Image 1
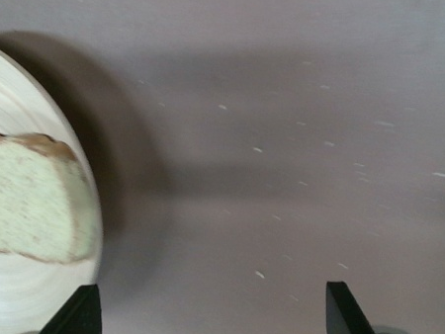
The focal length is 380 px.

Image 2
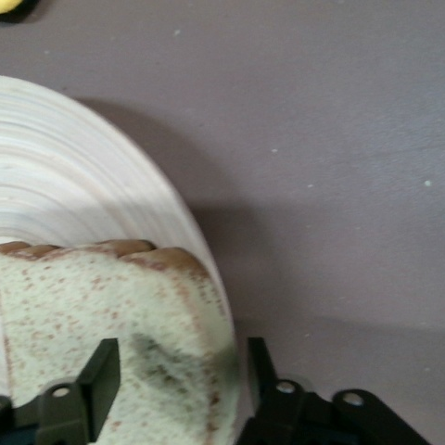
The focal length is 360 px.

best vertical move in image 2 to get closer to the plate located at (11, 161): up
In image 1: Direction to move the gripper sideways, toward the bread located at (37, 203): left.
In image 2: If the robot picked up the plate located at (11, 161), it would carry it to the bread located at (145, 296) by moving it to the right in the frame.
